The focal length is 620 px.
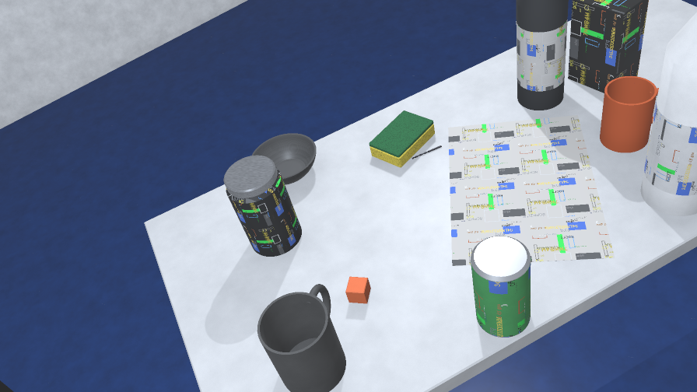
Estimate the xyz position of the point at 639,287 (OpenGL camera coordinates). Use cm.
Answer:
(80.5, -25.3, -171.7)

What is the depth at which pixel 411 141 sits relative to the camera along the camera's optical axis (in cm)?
100.6

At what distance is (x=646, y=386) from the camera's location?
4.992ft

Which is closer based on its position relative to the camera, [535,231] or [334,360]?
[334,360]

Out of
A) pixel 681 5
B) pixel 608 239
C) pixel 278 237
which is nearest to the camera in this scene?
pixel 608 239

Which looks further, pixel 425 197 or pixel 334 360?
pixel 425 197

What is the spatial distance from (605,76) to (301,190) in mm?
532

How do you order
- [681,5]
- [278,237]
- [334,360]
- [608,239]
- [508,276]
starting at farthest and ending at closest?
[681,5]
[278,237]
[608,239]
[334,360]
[508,276]

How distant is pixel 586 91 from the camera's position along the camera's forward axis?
1050 mm

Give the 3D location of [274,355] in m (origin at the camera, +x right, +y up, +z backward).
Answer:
(-0.083, -0.180, -0.696)

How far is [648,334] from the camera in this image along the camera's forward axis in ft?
5.302

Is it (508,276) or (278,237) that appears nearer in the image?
(508,276)

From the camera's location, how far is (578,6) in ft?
3.204

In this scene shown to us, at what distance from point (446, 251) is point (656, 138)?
306 mm

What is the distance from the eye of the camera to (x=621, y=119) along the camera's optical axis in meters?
0.894

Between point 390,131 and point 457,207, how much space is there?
0.191m

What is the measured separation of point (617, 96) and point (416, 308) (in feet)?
1.488

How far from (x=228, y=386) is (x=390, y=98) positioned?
6.257 feet

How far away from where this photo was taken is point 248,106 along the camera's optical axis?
8.924 feet

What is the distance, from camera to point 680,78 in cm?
70.1

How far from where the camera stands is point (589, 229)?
0.848m

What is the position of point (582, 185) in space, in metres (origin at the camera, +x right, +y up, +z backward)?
(0.342, 0.015, -0.906)

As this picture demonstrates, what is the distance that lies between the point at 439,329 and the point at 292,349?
193 millimetres
